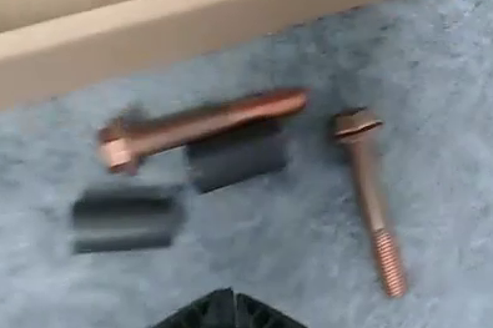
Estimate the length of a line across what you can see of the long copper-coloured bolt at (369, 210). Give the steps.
Real span ≈ 6.8 cm
Endpoints: (354, 111), (381, 281)
Span in pixels = √((381 − 354)² + (281 − 111)²) = 172 px
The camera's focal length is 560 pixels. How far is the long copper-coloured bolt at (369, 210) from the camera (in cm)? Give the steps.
Depth = focal length × real span / span in pixels = 560 × 6.8 / 172 = 22.1 cm
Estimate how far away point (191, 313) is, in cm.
12.2
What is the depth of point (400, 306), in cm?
22.9
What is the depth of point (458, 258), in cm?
23.2
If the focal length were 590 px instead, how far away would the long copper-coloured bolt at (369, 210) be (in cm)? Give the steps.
Depth = focal length × real span / span in pixels = 590 × 6.8 / 172 = 23.3 cm
